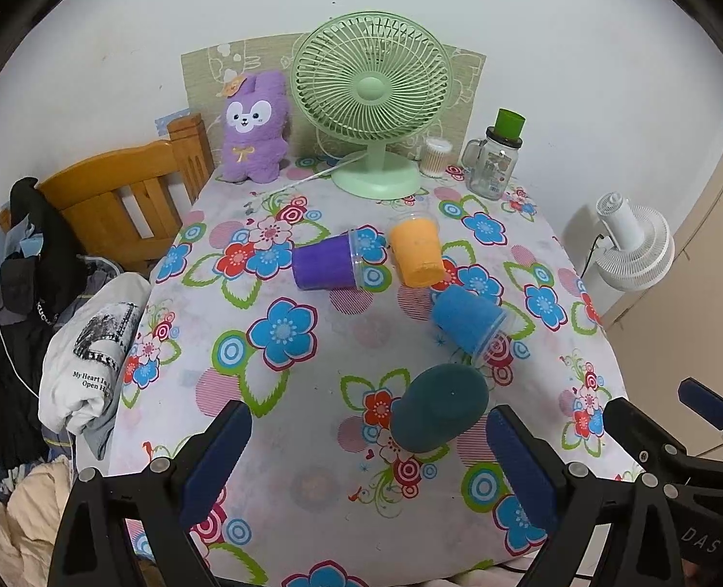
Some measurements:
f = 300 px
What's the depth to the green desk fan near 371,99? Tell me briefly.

The depth is 33.1 centimetres.

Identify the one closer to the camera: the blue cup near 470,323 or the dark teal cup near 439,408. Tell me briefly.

The dark teal cup is the nearer one.

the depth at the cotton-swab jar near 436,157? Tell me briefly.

Roughly 54.2 centimetres from the viewpoint.

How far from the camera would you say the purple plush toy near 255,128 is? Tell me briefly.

It's roughly 45.5 centimetres from the lens.

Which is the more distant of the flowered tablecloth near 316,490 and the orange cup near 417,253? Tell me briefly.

My answer is the orange cup.

